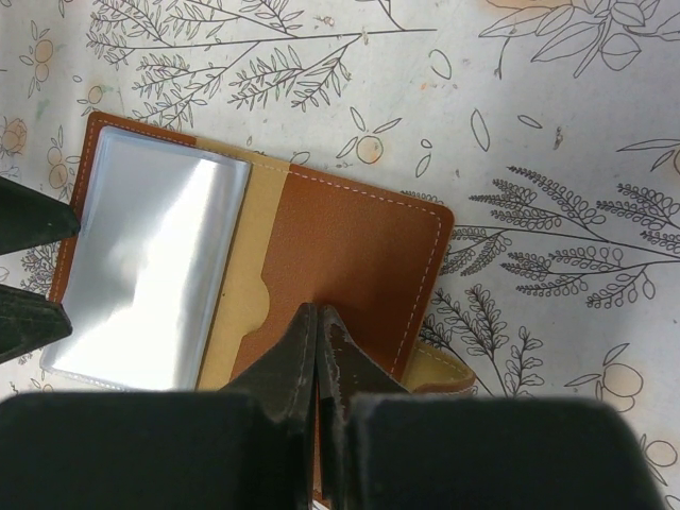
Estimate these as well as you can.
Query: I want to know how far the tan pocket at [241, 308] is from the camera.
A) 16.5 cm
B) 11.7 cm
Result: A
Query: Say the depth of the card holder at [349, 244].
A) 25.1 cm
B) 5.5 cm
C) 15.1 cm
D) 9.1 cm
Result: C
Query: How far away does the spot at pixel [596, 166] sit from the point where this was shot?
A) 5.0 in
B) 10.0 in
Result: A
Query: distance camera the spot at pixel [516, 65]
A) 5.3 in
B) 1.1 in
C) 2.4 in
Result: A
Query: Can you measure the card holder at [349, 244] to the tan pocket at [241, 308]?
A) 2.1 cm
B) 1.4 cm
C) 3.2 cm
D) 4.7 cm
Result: D
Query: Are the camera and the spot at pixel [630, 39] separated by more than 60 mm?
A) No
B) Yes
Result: B
